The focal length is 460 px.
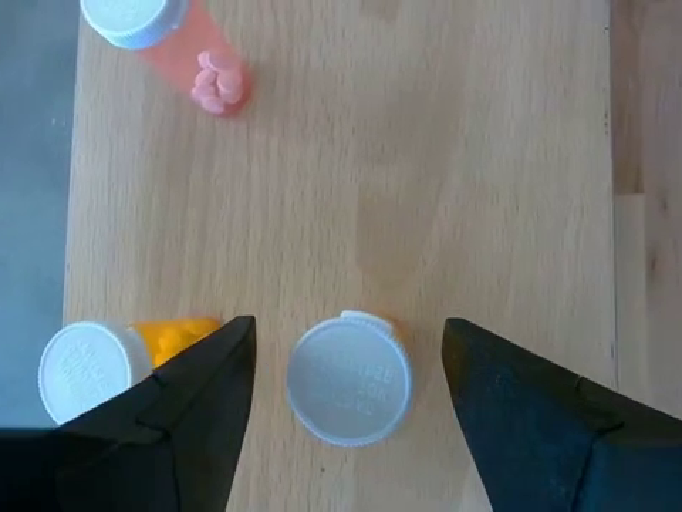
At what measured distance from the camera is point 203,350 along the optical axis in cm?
8.2

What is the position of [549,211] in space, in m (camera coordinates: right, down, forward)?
(0.065, -0.014, 0.149)

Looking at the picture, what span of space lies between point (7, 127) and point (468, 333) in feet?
5.374

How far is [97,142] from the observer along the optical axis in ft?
0.570

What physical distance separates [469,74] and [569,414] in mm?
120

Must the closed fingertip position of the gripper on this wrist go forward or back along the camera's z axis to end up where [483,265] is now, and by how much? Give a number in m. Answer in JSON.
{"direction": "forward", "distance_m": 0.041}

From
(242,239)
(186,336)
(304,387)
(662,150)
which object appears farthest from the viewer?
(662,150)

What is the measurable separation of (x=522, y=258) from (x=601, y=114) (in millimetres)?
51

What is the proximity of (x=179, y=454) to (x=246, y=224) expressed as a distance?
11.1cm

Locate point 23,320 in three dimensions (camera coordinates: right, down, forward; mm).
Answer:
(-914, 186, 1264)

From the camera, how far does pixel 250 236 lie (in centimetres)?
16.1

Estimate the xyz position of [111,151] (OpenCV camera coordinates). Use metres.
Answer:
(-0.088, -0.040, 0.172)

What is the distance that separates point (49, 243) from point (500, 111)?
142.4 centimetres

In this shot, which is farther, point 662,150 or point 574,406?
point 662,150

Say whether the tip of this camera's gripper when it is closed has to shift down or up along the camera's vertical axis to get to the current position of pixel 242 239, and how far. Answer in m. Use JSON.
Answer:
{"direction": "up", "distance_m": 0.026}

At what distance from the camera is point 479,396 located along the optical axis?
0.090 m

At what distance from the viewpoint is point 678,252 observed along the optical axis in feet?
0.902

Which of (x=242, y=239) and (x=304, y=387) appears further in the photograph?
(x=242, y=239)

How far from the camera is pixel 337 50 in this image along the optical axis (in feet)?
0.529

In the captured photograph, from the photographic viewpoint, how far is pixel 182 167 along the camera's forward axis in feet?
0.547

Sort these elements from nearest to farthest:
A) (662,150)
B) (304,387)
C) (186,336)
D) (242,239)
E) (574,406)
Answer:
1. (574,406)
2. (304,387)
3. (186,336)
4. (242,239)
5. (662,150)

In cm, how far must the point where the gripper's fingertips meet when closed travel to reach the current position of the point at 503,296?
6.2

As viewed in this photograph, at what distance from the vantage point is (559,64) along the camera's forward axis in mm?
150

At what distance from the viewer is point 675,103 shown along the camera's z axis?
28.0 centimetres

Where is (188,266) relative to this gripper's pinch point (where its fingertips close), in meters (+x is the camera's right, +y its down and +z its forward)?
(-0.060, -0.016, 0.054)

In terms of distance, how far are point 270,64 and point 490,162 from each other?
0.277 ft
